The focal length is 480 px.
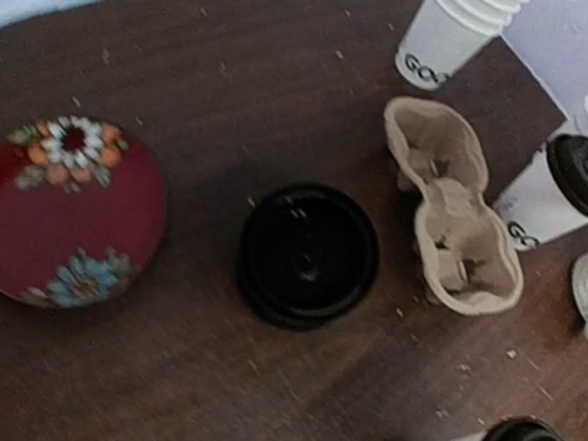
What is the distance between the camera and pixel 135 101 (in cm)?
40.5

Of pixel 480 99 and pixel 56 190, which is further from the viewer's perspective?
pixel 480 99

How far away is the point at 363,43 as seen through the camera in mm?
540

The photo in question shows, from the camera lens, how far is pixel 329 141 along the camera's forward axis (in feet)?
1.478

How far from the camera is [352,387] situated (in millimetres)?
346

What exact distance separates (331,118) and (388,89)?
0.095 m

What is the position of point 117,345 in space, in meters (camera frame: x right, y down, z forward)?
(-0.122, 0.083, 0.308)

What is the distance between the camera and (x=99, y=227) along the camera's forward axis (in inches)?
13.20

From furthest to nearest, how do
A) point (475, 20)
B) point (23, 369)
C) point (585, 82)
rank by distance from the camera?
point (585, 82), point (475, 20), point (23, 369)

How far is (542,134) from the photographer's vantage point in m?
0.585

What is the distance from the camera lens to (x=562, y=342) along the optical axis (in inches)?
17.04

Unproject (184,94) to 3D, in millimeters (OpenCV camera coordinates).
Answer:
(-99, -116, 425)

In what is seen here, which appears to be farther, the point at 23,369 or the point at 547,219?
the point at 547,219

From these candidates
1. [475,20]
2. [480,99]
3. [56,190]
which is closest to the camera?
[56,190]

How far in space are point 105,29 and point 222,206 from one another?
22.9 cm

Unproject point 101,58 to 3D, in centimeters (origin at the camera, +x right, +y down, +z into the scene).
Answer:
(-18.0, -15.6, 41.7)

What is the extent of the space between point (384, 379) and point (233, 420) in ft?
0.403

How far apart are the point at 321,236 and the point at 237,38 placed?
268mm

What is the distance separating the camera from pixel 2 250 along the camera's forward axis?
11.81 inches

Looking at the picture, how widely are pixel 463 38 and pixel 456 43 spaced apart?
1.1 cm

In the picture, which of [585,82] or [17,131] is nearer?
[17,131]

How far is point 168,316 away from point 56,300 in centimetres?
8.0

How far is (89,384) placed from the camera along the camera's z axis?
0.950ft
